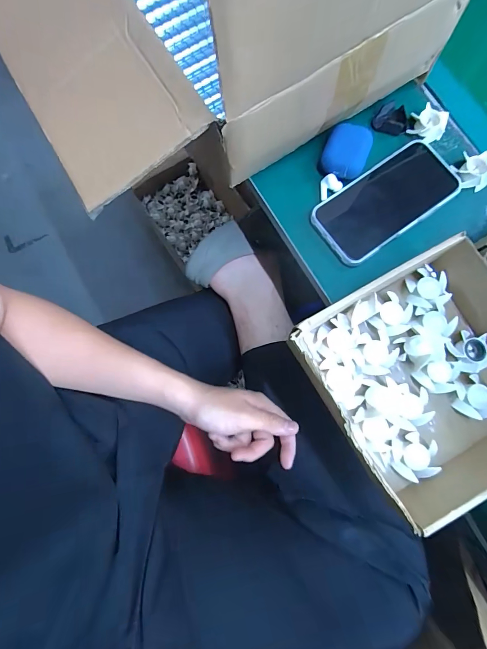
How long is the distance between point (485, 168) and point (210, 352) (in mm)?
427

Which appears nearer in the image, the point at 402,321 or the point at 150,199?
the point at 402,321

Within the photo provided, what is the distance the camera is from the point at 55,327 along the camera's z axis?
14.85 inches

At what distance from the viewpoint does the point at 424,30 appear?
322 millimetres

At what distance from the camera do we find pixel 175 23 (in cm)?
38.3

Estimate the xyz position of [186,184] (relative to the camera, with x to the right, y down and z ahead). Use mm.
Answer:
(-186, -456, 1090)

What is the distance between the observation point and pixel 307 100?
316mm

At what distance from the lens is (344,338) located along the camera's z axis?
1.154 feet

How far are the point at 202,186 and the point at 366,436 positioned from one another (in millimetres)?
977

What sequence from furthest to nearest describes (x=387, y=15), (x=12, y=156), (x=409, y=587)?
1. (x=12, y=156)
2. (x=409, y=587)
3. (x=387, y=15)

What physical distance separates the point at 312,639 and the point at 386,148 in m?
0.540

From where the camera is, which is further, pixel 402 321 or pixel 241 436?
pixel 241 436

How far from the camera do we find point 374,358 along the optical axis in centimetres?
34.7

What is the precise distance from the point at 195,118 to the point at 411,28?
22.2 cm

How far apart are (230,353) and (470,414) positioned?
0.318 m

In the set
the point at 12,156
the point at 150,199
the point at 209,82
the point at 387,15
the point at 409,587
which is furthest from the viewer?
the point at 12,156

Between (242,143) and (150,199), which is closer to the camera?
(242,143)

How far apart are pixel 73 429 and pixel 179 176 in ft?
3.008

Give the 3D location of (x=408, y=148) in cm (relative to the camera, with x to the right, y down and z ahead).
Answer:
(19.9, -21.3, 40.3)

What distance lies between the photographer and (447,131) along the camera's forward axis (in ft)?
1.376

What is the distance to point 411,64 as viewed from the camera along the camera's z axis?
361 mm

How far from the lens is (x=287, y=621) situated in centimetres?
34.5

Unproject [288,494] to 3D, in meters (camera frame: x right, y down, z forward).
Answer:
(0.052, 0.197, 0.388)
